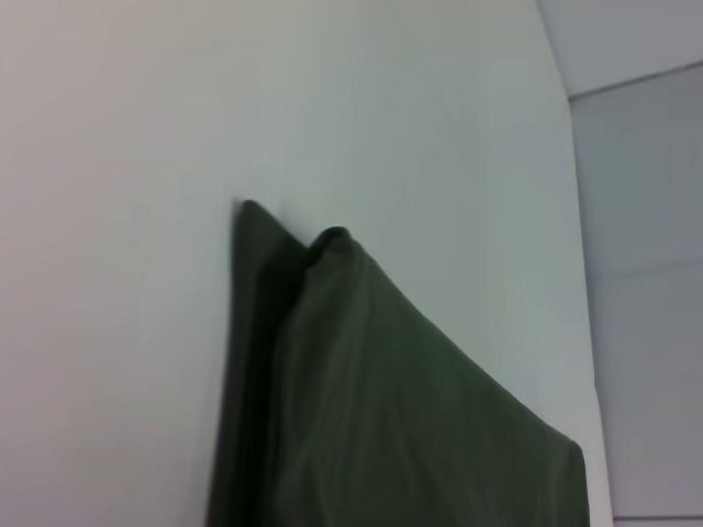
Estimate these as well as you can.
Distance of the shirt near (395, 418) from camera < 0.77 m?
Yes
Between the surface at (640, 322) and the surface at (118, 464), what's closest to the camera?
surface at (118, 464)
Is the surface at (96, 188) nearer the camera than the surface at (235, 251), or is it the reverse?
surface at (96, 188)
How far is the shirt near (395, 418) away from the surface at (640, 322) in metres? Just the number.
0.766
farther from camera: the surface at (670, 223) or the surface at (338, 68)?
surface at (670, 223)
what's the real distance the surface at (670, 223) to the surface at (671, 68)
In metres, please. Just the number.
0.298
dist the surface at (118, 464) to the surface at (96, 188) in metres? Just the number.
0.078
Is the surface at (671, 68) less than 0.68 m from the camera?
No
